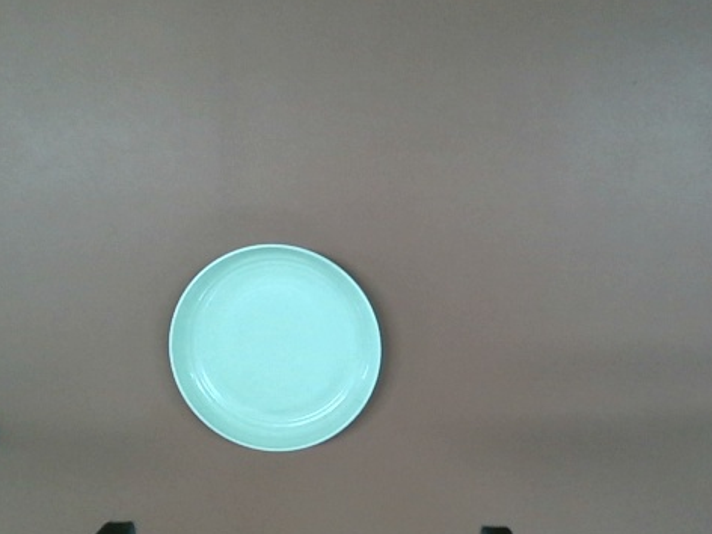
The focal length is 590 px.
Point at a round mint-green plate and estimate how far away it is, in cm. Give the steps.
Position in the image: (276, 343)
Endpoints: (169, 347), (380, 347)
Size in the image = 380 − 169 = 211 px
Actual size ≈ 19.9 cm
Distance = focal length × actual size ÷ size in the image = 590 × 19.9 ÷ 211 = 55.6 cm
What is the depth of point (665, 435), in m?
0.570
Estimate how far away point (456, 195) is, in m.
0.539
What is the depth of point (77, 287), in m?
0.567
